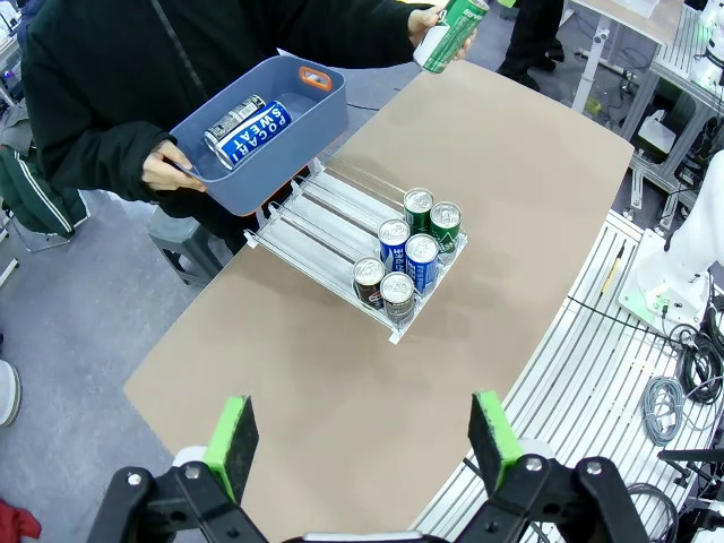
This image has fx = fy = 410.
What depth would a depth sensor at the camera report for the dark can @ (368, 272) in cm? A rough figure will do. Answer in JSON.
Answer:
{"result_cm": 64}
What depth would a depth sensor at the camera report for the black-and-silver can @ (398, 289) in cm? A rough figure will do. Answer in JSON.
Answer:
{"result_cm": 62}
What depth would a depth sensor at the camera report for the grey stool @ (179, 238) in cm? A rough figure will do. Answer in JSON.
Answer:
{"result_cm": 145}
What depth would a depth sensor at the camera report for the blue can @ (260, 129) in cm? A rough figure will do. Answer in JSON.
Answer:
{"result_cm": 62}
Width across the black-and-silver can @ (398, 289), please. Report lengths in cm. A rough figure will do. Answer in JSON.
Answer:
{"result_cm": 5}
